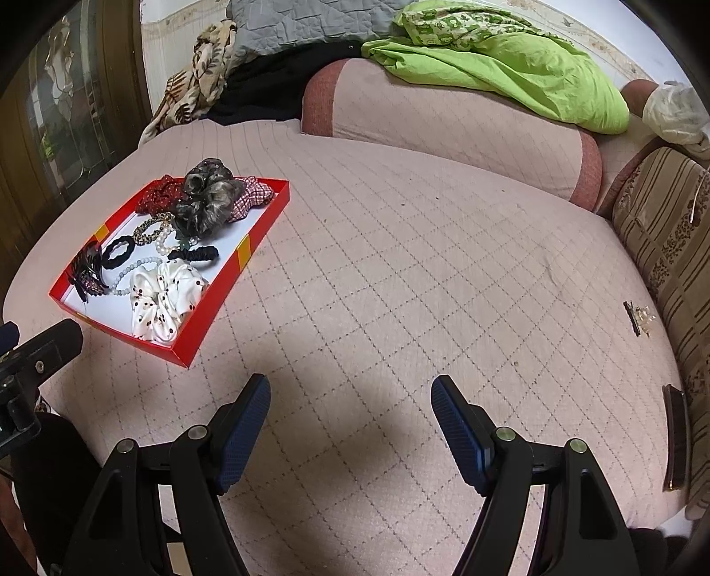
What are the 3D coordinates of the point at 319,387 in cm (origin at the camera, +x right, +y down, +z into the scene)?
(-2.3, 6.0, 19.3)

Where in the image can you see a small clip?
(639, 317)

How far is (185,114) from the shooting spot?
0.576 meters

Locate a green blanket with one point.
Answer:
(502, 67)

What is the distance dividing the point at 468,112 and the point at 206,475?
2.254 ft

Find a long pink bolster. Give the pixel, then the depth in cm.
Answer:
[444, 120], 47.5 cm

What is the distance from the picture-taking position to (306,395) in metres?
0.188

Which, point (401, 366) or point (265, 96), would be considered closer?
point (401, 366)

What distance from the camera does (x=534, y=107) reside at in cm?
39.1

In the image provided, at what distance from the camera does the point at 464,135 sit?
1.586 ft

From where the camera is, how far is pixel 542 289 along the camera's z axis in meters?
0.275

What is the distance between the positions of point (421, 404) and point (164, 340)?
20.6cm

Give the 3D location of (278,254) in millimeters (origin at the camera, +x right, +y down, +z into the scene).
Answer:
(-77, -55, 280)

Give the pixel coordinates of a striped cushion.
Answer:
(670, 248)

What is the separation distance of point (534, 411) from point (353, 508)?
167 mm

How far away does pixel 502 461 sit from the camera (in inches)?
2.35

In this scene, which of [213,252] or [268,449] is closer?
[268,449]

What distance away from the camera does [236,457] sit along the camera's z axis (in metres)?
0.070

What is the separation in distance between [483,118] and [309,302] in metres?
0.570

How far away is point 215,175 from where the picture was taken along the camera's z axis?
0.260 m

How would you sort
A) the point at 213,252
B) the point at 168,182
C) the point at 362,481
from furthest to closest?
the point at 168,182 > the point at 213,252 > the point at 362,481
